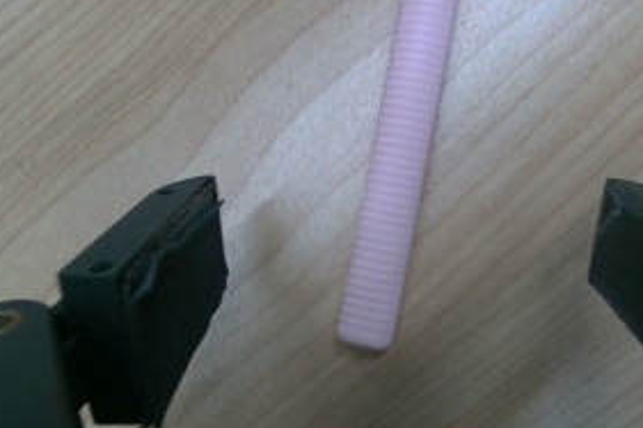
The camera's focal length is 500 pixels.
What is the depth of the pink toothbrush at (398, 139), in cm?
11.3
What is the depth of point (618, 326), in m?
0.11
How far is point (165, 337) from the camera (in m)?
0.07
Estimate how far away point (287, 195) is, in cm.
11.7
